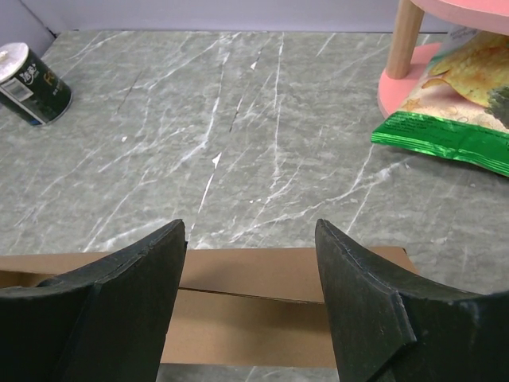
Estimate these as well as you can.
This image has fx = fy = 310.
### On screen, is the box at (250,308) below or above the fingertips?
Below.

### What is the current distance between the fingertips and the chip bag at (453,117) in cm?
28.4 cm.

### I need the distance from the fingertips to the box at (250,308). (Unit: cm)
6.2 cm.

